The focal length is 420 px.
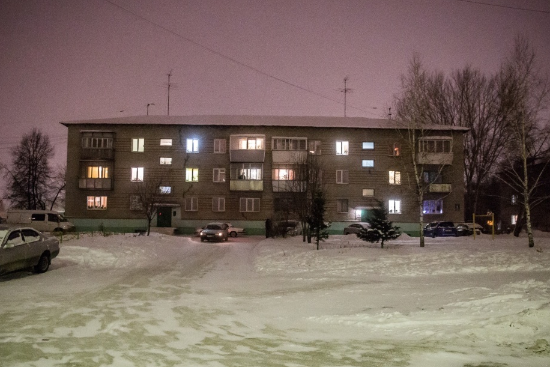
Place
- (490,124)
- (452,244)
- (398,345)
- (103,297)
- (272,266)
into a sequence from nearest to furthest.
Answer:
1. (398,345)
2. (103,297)
3. (272,266)
4. (452,244)
5. (490,124)

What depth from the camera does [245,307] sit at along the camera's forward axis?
969cm

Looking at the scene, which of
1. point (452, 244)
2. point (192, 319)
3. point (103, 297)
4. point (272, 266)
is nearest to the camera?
point (192, 319)

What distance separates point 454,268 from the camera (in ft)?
48.7

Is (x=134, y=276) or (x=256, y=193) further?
(x=256, y=193)

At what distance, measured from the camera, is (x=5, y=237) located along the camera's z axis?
12.6m

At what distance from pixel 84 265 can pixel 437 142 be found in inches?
1436

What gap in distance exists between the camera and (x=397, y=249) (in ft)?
66.2

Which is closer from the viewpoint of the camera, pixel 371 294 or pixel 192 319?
pixel 192 319

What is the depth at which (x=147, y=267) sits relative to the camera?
1668 centimetres

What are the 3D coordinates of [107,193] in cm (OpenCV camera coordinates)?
(-1727, 100, 4254)

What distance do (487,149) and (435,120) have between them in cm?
579

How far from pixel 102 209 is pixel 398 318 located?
39430 mm

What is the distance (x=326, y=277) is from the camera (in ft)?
47.4

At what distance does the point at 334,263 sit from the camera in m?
16.7

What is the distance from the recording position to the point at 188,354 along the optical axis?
602 cm

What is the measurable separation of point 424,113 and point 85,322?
69.5 feet

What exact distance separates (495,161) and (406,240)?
52.5 ft

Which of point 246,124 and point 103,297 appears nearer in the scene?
point 103,297

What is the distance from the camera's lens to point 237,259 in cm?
2025

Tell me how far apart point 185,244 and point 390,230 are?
44.9 ft

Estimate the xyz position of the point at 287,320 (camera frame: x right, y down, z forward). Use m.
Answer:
(0.25, 2.81, 8.52)

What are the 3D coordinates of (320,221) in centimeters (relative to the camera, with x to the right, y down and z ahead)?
(251, 212, 2298)
